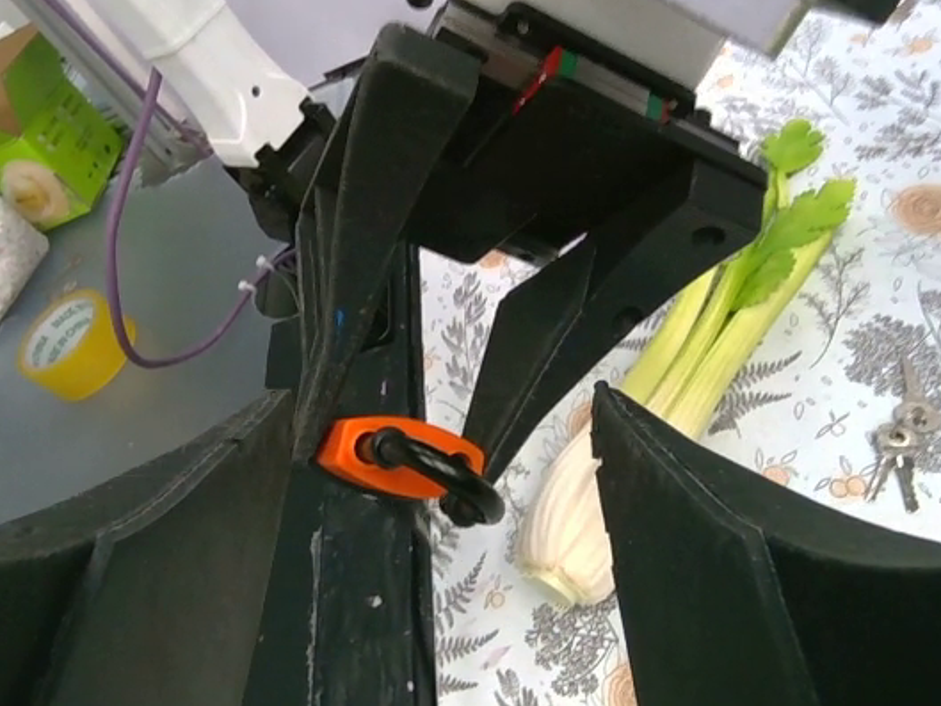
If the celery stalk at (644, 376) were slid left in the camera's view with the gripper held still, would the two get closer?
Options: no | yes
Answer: yes
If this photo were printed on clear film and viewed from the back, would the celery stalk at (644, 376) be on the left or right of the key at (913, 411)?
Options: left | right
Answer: right
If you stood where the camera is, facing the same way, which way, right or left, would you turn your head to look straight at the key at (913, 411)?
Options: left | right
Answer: right
